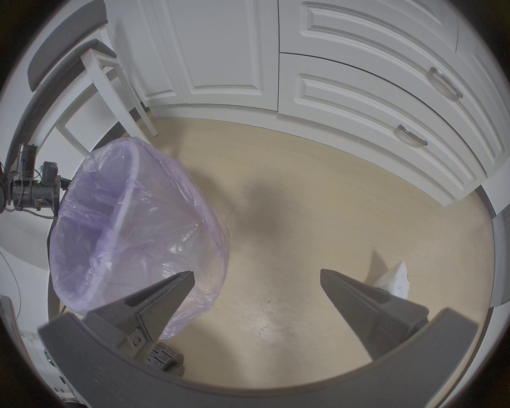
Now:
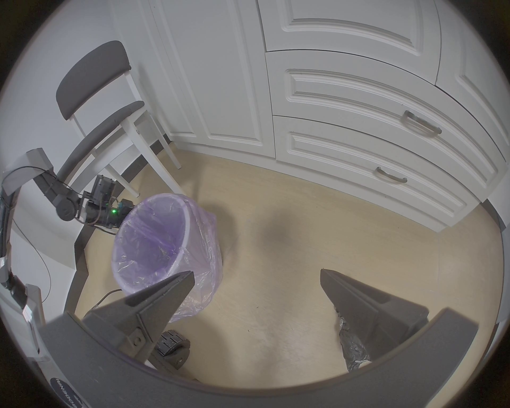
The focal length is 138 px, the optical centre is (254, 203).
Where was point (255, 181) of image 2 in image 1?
[251, 140]
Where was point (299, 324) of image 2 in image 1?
[324, 317]
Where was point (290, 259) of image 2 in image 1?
[306, 233]
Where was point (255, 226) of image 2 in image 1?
[256, 193]
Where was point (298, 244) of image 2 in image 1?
[314, 213]
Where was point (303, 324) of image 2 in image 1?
[330, 316]
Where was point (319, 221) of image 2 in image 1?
[335, 186]
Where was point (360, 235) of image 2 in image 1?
[380, 203]
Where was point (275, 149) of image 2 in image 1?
[279, 99]
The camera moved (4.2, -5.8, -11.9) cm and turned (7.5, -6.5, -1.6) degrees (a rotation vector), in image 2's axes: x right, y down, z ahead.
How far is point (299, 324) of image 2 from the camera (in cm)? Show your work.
Same point in image 1: (324, 317)
Lens distortion: too large to triangulate
Depth by eye: about 28.8 cm
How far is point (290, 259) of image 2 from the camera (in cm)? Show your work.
Same point in image 1: (306, 233)
Lens distortion: small
Corrected for the turn = (306, 233) rotated by (-7.5, 6.5, 1.6) degrees = (326, 257)
Parallax in x = 326 - 290 = 36 px
Pixels from centre = 326 - 254 = 72 px
Depth = (focal length * move right - pixels from centre * move ahead) / parallax = (138 * 4.2 - 72 * (-11.9)) / 36 = (579.6 - (-856.8)) / 36 = 1436.4 / 36 = 39.9 cm
